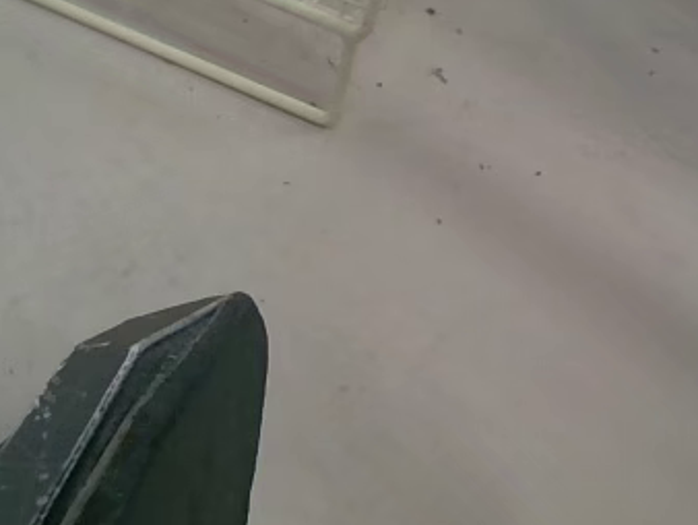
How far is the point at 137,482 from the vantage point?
64 mm

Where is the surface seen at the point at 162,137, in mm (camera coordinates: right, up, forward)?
(-49, 33, 225)

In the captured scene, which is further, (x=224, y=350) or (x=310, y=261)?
(x=310, y=261)

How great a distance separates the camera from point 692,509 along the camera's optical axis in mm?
180

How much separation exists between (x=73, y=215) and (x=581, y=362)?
0.128 metres

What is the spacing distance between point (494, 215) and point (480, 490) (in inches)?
3.52

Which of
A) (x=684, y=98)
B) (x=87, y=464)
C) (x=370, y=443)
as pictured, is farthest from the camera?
(x=684, y=98)

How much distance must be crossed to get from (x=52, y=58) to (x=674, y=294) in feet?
0.616

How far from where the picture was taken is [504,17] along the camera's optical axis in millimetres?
319

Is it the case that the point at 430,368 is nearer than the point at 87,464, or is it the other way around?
the point at 87,464

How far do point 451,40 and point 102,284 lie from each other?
16.8 cm

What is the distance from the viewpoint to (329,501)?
16.4cm

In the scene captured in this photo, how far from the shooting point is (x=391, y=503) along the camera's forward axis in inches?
6.55

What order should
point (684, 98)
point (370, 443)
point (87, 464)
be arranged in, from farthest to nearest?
point (684, 98) > point (370, 443) > point (87, 464)

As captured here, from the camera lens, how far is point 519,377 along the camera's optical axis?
0.195m

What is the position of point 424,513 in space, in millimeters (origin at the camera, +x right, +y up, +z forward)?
(16, -51, 166)

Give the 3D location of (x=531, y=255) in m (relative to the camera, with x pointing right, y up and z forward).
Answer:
(0.052, 0.002, 0.227)

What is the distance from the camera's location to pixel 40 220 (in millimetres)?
196

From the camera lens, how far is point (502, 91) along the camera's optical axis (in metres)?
0.282

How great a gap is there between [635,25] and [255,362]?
301 mm

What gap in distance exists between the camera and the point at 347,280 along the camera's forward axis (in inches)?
8.07

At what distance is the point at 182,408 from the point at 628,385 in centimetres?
15.5

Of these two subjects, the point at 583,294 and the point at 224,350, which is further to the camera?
the point at 583,294
